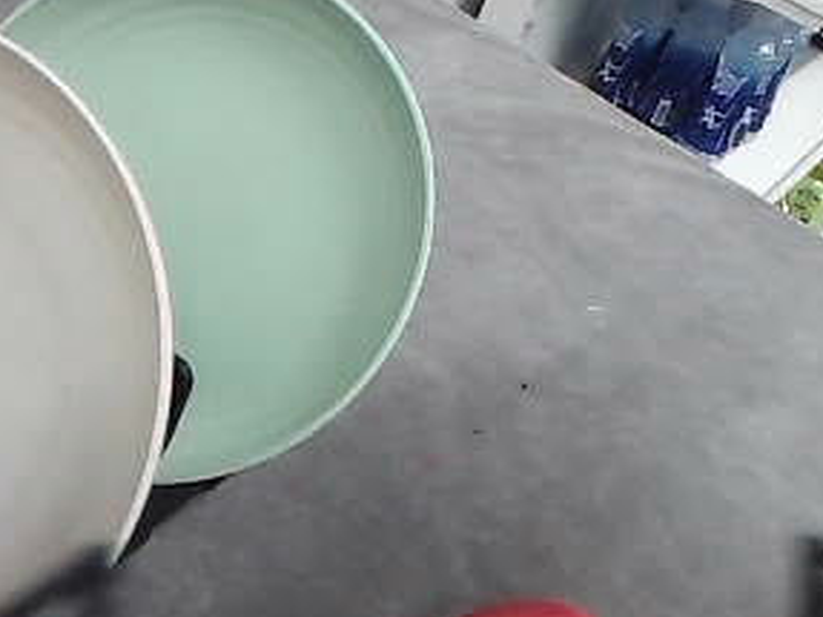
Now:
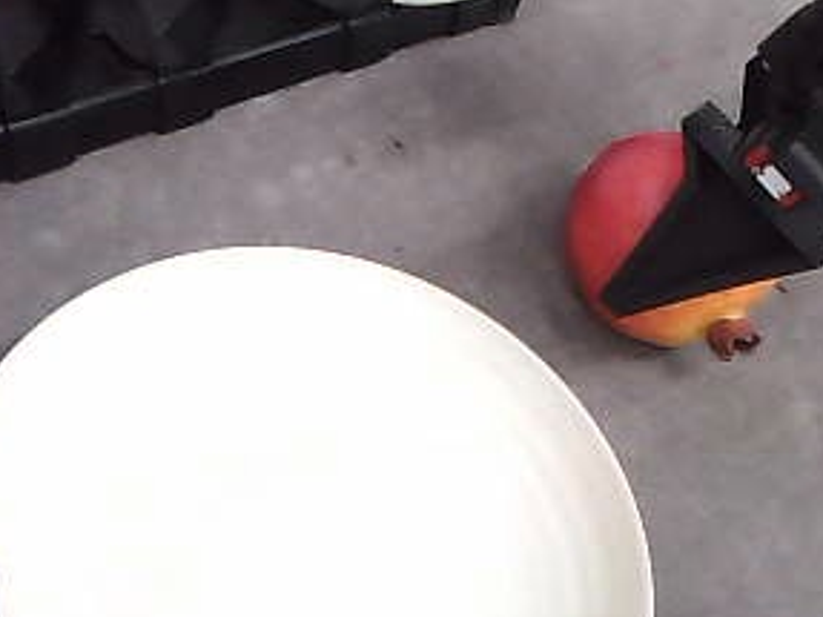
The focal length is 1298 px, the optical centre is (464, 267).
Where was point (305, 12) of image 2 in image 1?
hidden
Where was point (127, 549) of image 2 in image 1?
out of view
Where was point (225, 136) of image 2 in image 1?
out of view
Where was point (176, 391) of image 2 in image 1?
out of view
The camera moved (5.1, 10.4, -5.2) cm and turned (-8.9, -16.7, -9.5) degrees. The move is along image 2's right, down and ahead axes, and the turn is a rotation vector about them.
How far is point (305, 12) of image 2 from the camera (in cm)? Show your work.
Match in image 1: hidden, so can't triangulate
Depth by eye ≈ 52.3 cm
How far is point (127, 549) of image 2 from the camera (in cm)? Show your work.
Match in image 1: out of view, so can't triangulate
Depth by eye ≈ 37.1 cm
